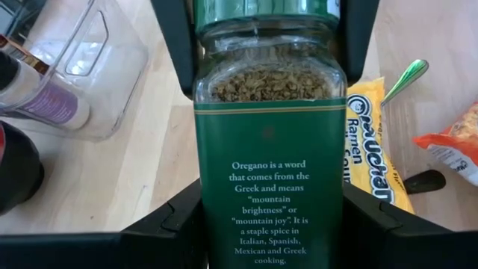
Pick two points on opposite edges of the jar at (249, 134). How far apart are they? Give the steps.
True size ≈ 4.1 cm
Endpoints: (196, 134), (343, 134)
Size in pixels = 343 - 196 = 147 px
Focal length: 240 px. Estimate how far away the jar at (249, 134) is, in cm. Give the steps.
Depth = focal length × true size / size in pixels = 240 × 4.1 / 147 = 6.7 cm
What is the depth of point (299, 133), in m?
0.063
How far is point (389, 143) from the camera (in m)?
0.230
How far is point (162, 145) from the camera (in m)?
0.280
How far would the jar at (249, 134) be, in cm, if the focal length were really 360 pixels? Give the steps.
Depth = focal length × true size / size in pixels = 360 × 4.1 / 147 = 10.0 cm
